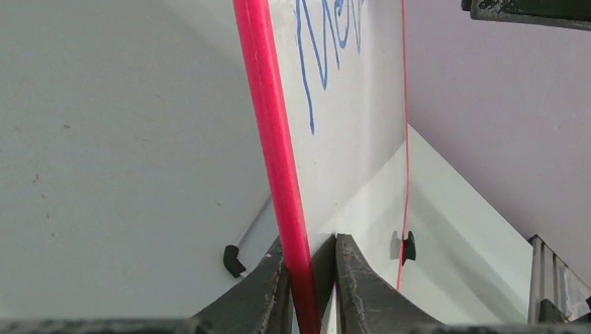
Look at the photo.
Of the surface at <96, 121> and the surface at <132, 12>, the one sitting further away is the surface at <132, 12>.
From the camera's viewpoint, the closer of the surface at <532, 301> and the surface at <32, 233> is the surface at <32, 233>.
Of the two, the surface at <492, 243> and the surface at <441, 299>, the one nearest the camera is the surface at <441, 299>.
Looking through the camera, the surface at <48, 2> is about 0.43 meters away.
